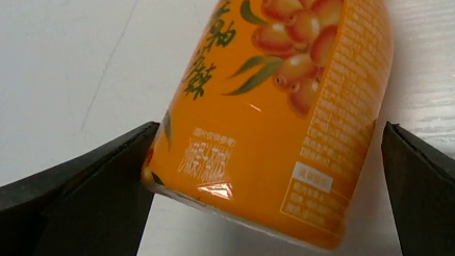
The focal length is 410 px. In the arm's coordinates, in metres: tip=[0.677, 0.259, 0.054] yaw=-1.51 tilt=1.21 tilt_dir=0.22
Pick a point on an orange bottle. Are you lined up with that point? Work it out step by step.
Orange bottle: pixel (289, 103)
Going straight down, the gripper lands at: (272, 133)
Offset right in the image ≈ 0.024 m
Offset up in the image ≈ 0.000 m
Image right, in the arm's axes = (cos(yaw), sin(yaw)) = (cos(-1.51), sin(-1.51)) = (0.061, -0.998)
Image up, in the arm's axes = (-sin(yaw), cos(yaw)) = (0.998, 0.061)
Move = offset right × image right + offset up × image up = 0.024 × (0.061, -0.998) + 0.000 × (0.998, 0.061) = (0.001, -0.024) m
Goal = tip + move = (0.677, 0.259) + (0.001, -0.024) = (0.678, 0.235) m
Distance to move = √(0.001² + (-0.024)²) = 0.024 m
Lined up (within 0.02 m)? 0.024 ≥ 0.02, so no
